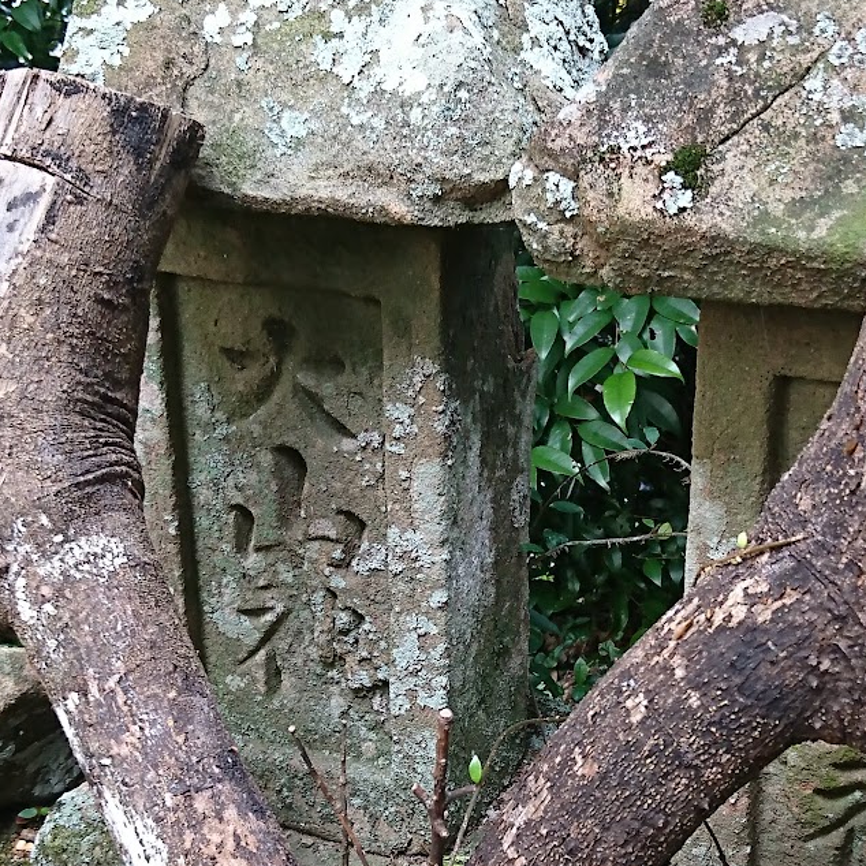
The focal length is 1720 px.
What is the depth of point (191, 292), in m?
0.91
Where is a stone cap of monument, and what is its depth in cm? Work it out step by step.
Location: (344, 60)
Endpoints: (71, 29), (581, 81)
Apparent size = √((581 - 71)² + (81 - 29)²) = 513 px
Physical size ≈ 23.3 cm
Distance = focal length · physical size / apparent size = 1720 · 23.3 / 513 = 78.1 cm
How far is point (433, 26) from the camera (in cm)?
75.9
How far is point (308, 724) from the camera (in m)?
0.97
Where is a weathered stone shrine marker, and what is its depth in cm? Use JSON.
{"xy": [347, 343], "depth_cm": 88.5}
